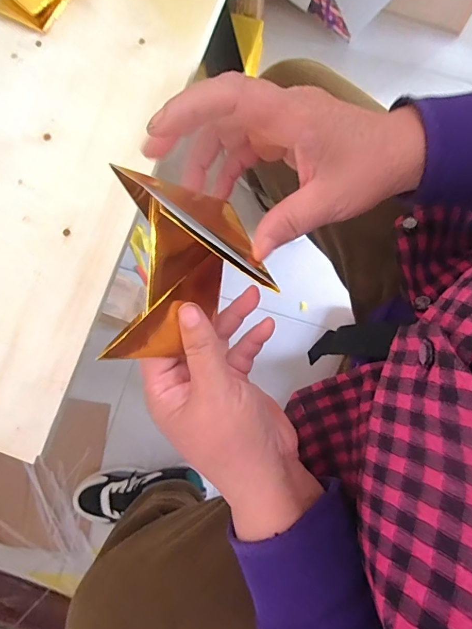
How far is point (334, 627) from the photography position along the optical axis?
0.207 m

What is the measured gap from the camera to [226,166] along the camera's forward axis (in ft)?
0.835

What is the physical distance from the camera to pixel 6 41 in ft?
1.464

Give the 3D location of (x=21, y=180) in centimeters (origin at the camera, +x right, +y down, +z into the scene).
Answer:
(-21.5, -13.5, 42.1)

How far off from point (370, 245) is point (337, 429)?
18.3 cm

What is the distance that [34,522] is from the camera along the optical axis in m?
0.762

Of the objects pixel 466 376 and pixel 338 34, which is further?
pixel 338 34

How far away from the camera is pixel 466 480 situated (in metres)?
0.170

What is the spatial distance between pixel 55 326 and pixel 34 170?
0.163 metres

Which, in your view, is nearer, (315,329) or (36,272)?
(36,272)

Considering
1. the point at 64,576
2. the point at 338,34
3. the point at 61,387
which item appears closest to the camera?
the point at 61,387

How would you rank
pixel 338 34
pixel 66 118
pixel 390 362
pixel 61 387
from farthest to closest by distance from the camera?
pixel 338 34 > pixel 66 118 > pixel 61 387 > pixel 390 362

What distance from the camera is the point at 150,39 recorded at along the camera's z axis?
1.438 ft

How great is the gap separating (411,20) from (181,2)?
0.711 m

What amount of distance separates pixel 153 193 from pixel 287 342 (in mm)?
623

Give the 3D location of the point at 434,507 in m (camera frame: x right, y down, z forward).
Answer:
(0.090, 0.087, 0.180)

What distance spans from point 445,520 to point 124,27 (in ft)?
1.708

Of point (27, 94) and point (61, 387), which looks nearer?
point (61, 387)

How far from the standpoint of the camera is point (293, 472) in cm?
23.1

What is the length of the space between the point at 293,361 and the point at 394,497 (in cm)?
57.7

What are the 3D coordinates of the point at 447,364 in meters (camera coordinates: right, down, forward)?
(0.096, 0.023, 0.182)

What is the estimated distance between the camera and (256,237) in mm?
213

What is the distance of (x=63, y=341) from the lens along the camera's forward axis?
1.285ft
